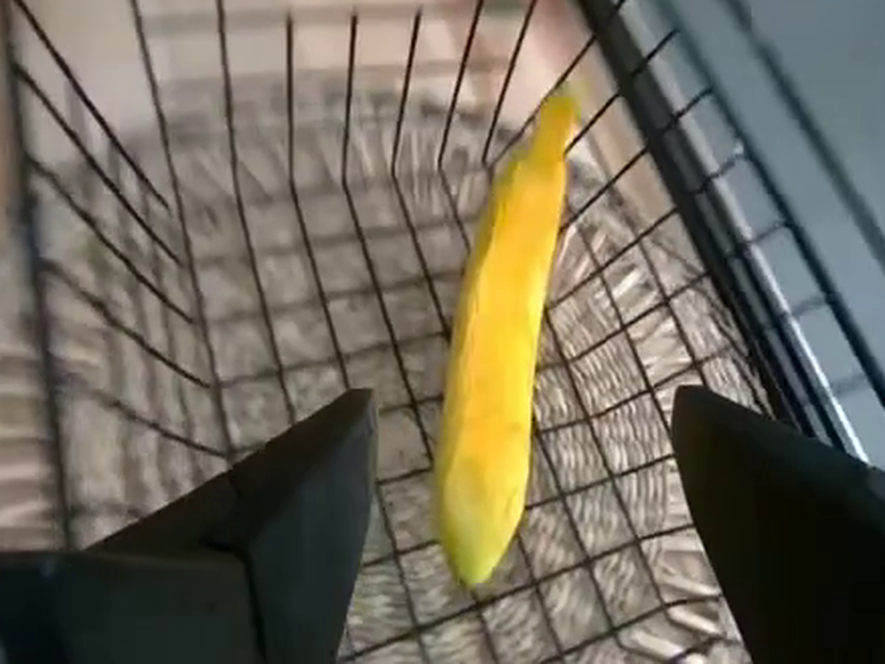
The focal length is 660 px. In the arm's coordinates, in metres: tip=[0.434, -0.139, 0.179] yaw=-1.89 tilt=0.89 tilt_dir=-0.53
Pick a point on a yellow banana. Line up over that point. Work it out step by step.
Yellow banana: pixel (501, 320)
Going straight down, the gripper lands at: (393, 551)
Gap right in the picture ≈ 0.024 m
Gap up in the picture ≈ 0.070 m
Picture right, in the arm's axes = (cos(yaw), sin(yaw)) = (cos(-1.89), sin(-1.89)) = (-0.314, -0.949)
Picture up, in the arm's axes = (-sin(yaw), cos(yaw)) = (0.949, -0.314)
Move = gap right × picture right + gap up × picture up = 0.024 × (-0.314, -0.949) + 0.070 × (0.949, -0.314) = (0.059, -0.045) m
New position = tip + move = (0.434, -0.139) + (0.059, -0.045) = (0.493, -0.184) m
Length of the move = √(0.059² + (-0.045)²) = 0.074 m
Lined up before moving (within 0.02 m)? 0.074 ≥ 0.02, so no
